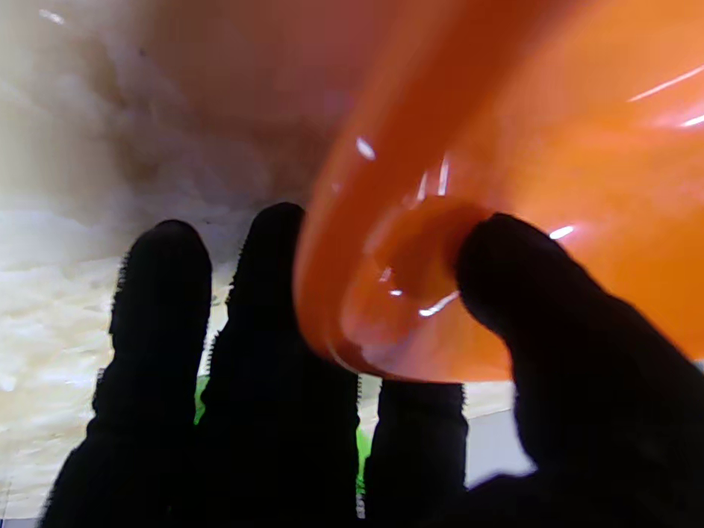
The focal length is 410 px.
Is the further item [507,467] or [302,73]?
[507,467]

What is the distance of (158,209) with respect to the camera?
10.3 centimetres

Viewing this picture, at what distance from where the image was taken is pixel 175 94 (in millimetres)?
81

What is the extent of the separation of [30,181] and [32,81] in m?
0.026

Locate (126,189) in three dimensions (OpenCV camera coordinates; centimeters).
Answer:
(-5.6, -1.9, 9.6)

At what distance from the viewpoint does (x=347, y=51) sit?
0.084m

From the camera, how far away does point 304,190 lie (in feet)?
0.363

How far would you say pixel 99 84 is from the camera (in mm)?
75

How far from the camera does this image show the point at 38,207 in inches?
3.65

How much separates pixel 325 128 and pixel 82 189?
0.199ft

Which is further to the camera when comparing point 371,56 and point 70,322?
point 70,322

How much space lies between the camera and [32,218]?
9.5cm

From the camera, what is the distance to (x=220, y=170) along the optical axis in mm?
99

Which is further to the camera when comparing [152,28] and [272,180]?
[272,180]

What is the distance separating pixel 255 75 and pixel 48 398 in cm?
18.9

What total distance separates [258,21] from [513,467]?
0.471 metres

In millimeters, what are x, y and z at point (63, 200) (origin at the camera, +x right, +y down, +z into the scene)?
(-71, -16, 93)

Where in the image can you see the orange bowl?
[556, 182]
